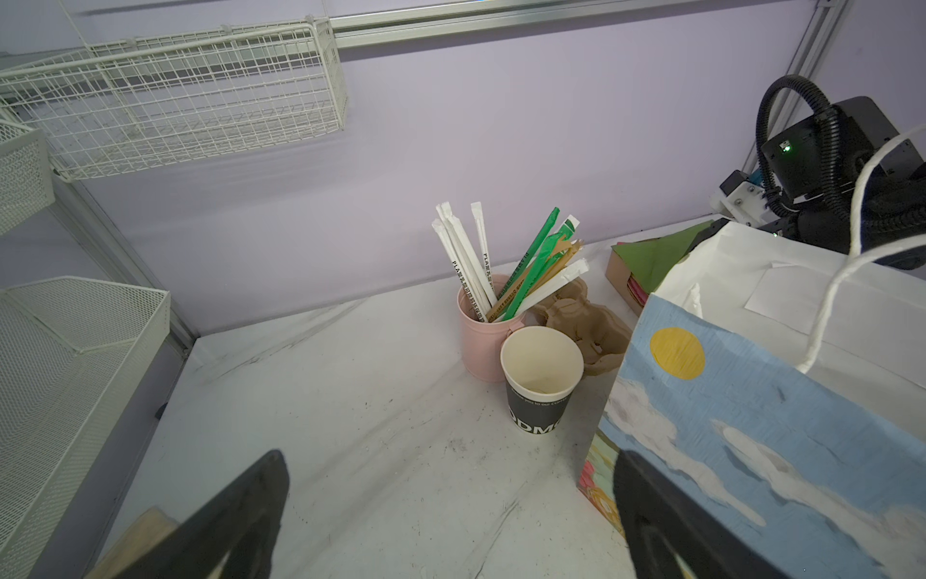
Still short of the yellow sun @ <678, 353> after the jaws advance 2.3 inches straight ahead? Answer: Yes.
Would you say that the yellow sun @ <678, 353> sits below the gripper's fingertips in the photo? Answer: No.
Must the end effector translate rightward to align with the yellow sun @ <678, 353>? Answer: Yes.
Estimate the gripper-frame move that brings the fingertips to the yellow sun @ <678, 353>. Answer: Right by 5.3 inches / down by 1.3 inches / forward by 3.6 inches.
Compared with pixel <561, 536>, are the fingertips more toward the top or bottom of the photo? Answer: Top.
